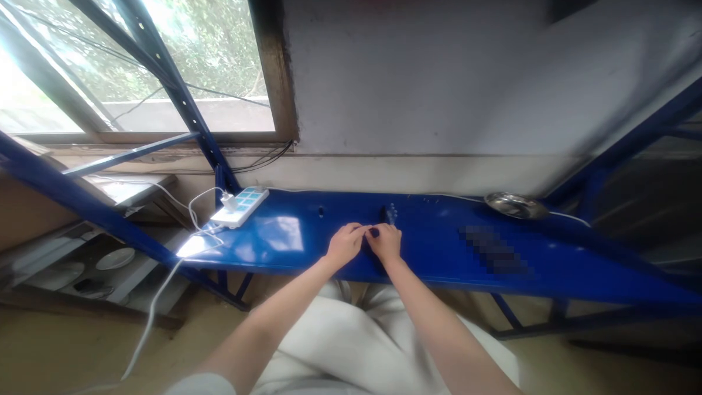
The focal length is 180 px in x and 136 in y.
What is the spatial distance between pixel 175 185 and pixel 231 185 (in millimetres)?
276

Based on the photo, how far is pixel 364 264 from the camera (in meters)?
0.440

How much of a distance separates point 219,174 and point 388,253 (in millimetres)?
646

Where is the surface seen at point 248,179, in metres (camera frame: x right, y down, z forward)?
(-0.411, -0.096, 0.676)

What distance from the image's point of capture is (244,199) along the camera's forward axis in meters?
0.575

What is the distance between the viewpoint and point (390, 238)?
0.435 meters

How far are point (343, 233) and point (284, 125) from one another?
1.518ft

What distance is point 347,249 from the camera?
0.397 meters

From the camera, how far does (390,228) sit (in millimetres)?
463

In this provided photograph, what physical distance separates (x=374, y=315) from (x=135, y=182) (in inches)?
38.53

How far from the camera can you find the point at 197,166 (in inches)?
24.43

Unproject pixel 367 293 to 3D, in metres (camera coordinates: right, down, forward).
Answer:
(0.045, 0.366, 0.535)

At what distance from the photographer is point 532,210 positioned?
71.6cm

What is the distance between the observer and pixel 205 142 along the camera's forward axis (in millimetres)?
527

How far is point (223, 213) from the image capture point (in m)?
0.503

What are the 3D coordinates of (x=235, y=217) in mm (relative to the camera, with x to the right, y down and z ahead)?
(-346, 78, 497)
